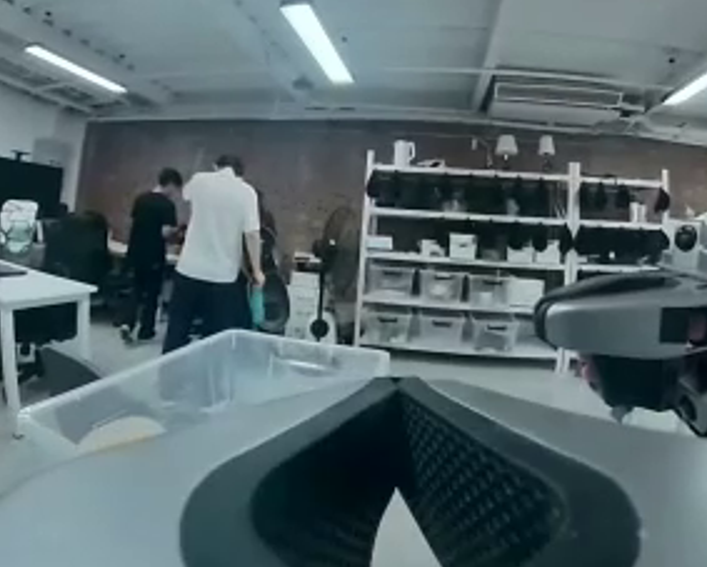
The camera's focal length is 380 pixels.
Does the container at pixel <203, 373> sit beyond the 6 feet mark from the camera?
No
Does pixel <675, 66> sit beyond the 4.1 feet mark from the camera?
Yes
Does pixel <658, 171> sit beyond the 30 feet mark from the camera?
No
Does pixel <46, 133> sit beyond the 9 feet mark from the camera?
Yes
